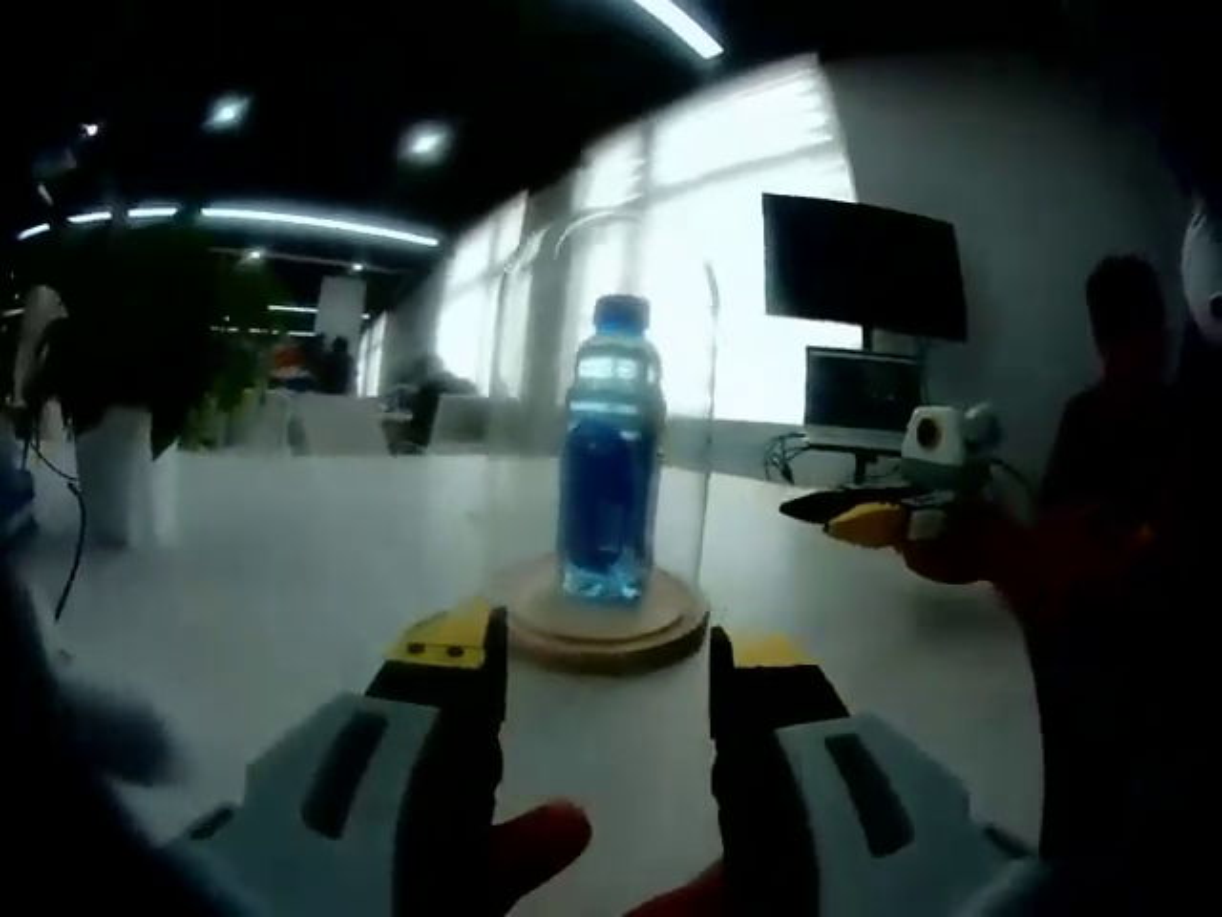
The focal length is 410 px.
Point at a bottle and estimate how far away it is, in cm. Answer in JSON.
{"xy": [613, 405], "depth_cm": 25.1}
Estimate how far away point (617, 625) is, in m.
0.24
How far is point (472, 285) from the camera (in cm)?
333.4
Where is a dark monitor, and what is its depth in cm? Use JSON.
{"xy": [863, 266], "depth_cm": 92.2}
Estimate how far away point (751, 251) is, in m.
1.55
